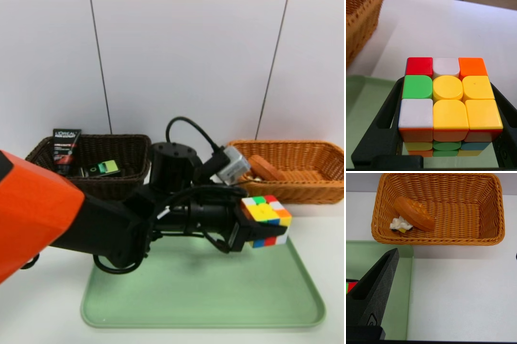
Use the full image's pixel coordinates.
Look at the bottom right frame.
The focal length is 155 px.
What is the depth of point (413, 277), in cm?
39.6
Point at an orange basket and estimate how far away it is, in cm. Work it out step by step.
Pixel: (438, 241)
Endpoints: (373, 209), (503, 209)
Apparent span = 503 - 373 = 130 px
Physical span ≈ 29.8 cm
Depth = focal length · physical span / apparent span = 155 · 29.8 / 130 = 35.5 cm
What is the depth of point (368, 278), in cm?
8.5
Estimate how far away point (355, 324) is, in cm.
6.2
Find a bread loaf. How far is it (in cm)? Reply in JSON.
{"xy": [414, 213], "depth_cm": 36.5}
